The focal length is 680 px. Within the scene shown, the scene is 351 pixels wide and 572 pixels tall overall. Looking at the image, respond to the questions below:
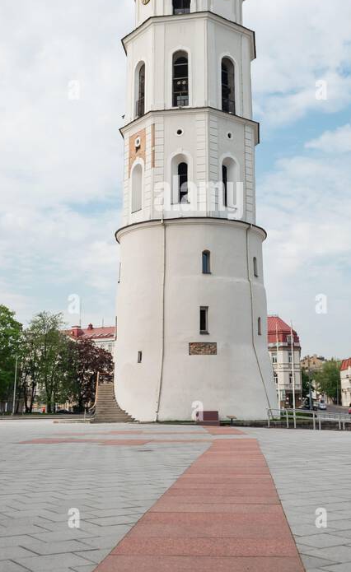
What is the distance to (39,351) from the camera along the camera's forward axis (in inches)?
2884

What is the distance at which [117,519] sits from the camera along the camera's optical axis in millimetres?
6239

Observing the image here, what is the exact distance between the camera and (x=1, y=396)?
8046cm

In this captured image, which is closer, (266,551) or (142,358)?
(266,551)

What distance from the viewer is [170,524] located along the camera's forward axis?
19.4 feet

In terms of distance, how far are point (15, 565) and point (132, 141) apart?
32.2 m

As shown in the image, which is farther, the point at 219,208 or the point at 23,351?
the point at 23,351

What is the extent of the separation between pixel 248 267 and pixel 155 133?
8082 millimetres

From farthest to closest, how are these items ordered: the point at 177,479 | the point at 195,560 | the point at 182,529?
the point at 177,479, the point at 182,529, the point at 195,560

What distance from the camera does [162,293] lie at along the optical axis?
32.2 meters

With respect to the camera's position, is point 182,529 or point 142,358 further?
point 142,358

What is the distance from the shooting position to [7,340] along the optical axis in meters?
75.9

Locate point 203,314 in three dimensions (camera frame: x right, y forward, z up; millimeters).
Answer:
(1352, 32112, -1308)

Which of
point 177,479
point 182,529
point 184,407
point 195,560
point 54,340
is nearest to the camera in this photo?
point 195,560

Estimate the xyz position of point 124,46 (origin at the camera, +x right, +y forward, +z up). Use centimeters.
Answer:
(-286, 3756, 1354)

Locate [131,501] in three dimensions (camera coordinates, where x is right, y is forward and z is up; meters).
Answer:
(-0.46, 7.36, -2.25)

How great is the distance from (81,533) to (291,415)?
32341 millimetres

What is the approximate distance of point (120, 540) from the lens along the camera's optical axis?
533 centimetres

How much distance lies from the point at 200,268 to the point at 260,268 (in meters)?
3.89

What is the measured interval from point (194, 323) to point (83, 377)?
41505 mm

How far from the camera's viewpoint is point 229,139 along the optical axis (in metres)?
33.9

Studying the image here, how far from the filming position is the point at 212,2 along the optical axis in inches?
1384

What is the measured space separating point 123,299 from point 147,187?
5727mm
